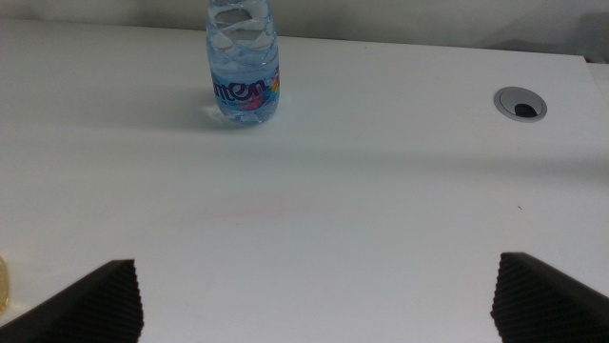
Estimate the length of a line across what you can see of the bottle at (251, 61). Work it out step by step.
Real span ≈ 6.3 cm
Edge pixels: (209, 63), (277, 60)
Apparent span = sqrt((277 - 209)^2 + (63 - 60)^2) = 68 px
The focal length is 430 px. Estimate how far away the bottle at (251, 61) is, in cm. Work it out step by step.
Distance = focal length * real span / apparent span = 430 * 6.3 / 68 = 39.8 cm
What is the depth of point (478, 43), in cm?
57.3
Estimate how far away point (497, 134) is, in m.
0.443
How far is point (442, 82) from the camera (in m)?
0.493
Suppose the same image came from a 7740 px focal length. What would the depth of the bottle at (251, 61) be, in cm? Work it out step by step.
Distance = focal length * real span / apparent span = 7740 * 6.3 / 68 = 717.1 cm
